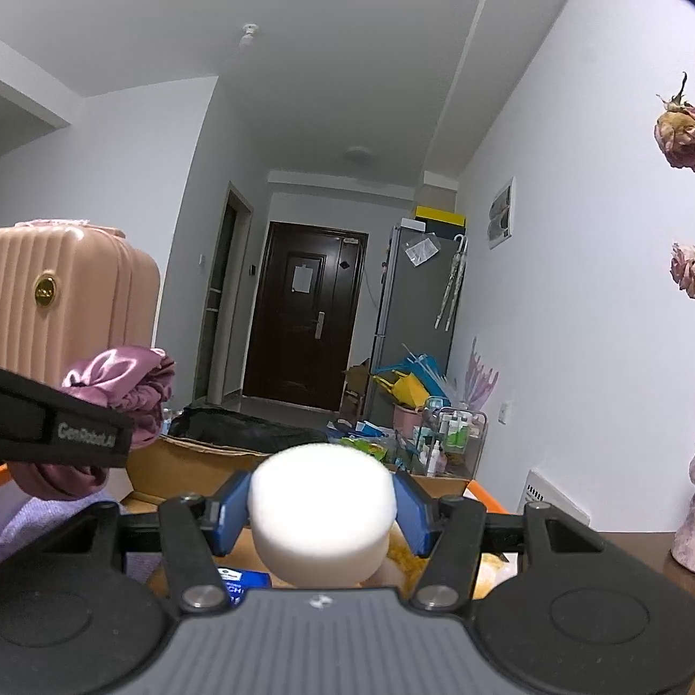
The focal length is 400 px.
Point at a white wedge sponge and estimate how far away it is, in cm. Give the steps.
Pixel: (322, 503)
Endpoints: (249, 515), (395, 515)
Apparent span = 395 - 249 = 146 px
True span ≈ 4.5 cm
Depth = focal length × true span / apparent span = 400 × 4.5 / 146 = 12.3 cm
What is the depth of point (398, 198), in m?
4.01
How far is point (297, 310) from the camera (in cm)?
450.4
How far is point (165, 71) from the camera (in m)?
2.04
